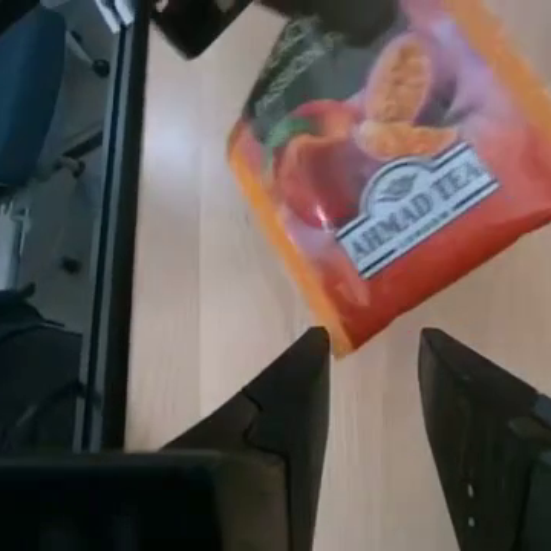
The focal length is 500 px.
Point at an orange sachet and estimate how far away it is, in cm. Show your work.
Pixel: (410, 153)
Edge pixels: (262, 224), (520, 59)
Apparent size = sqrt((520 - 262)^2 + (224 - 59)^2) = 306 px
Real size ≈ 6.4 cm
Distance = focal length * real size / apparent size = 500 * 6.4 / 306 = 10.5 cm
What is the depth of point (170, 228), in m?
0.242
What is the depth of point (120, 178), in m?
0.269
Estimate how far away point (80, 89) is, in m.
1.841
